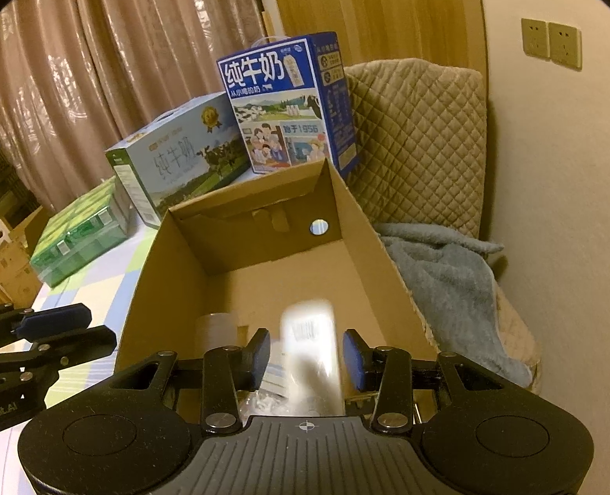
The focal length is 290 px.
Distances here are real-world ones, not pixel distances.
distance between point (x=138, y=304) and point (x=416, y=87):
64.1 cm.
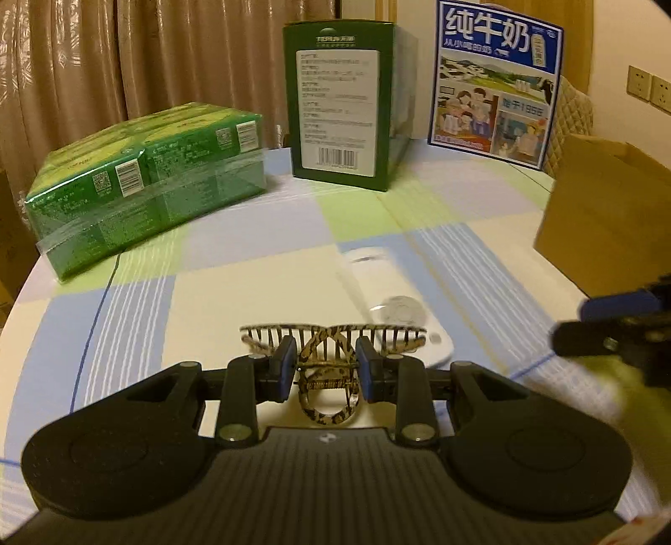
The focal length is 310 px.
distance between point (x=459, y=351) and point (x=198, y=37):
132.7 cm.
